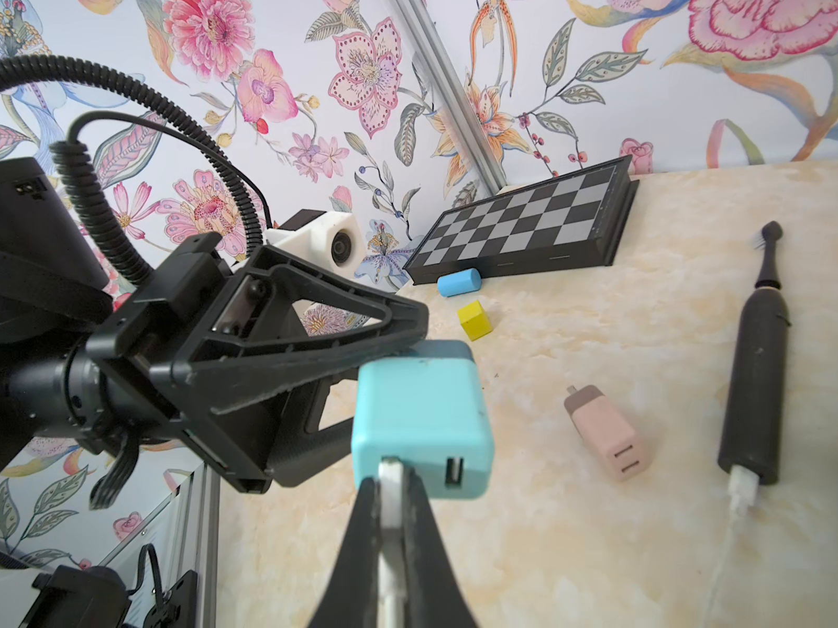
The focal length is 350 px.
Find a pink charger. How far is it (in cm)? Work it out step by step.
Position in the image: (612, 439)
Edges: (586, 444), (622, 415)
Apparent span = √((622 - 586)² + (444 - 415)²) = 46 px
True span ≈ 2.9 cm
Depth = focal length · true span / apparent span = 350 · 2.9 / 46 = 22.1 cm
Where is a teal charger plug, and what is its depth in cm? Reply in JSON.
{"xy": [423, 424], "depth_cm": 9.1}
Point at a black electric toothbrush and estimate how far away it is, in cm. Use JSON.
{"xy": [751, 428], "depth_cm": 20.4}
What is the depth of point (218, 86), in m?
0.54
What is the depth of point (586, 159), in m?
0.55
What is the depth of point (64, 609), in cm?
28.2
